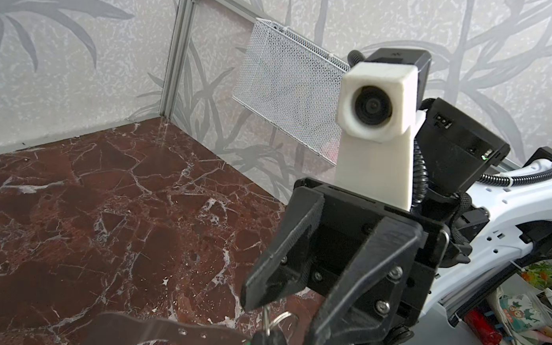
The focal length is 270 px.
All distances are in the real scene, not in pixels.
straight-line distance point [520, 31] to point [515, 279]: 61.6 cm
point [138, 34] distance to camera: 69.7 cm
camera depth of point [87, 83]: 63.6 cm
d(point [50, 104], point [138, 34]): 26.5 cm
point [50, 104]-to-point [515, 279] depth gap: 17.7 cm
